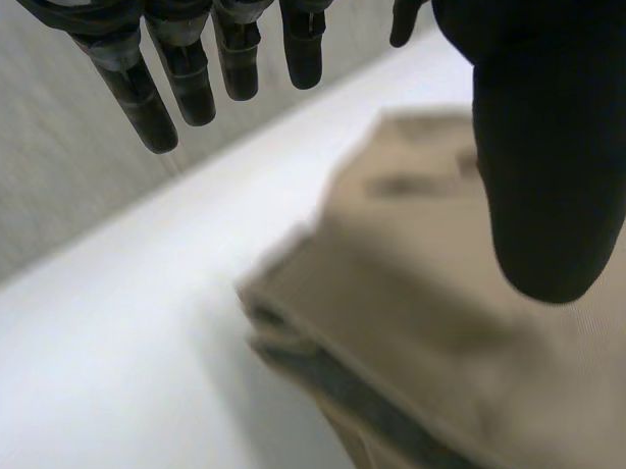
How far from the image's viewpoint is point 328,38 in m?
0.694

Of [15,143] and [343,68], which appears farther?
[343,68]

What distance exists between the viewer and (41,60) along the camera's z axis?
49.3 cm

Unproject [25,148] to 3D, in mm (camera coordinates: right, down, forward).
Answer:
(-365, -110, 509)

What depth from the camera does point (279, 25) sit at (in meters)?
0.640

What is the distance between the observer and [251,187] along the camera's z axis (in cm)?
54.2

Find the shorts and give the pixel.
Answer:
(438, 328)

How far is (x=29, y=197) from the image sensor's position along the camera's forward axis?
0.525m

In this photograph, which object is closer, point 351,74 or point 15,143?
point 15,143

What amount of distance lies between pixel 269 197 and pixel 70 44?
1.029 ft

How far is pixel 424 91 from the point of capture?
63.3 centimetres

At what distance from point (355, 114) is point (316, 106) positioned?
85 millimetres

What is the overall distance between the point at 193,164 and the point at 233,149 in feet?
0.223

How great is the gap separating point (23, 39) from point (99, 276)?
0.297m

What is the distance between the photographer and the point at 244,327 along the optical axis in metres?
0.383

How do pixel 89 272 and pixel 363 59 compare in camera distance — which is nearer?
pixel 89 272

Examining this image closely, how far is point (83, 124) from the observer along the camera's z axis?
53.5 centimetres

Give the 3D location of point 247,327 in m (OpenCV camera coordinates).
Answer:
(-0.063, 0.089, 0.383)
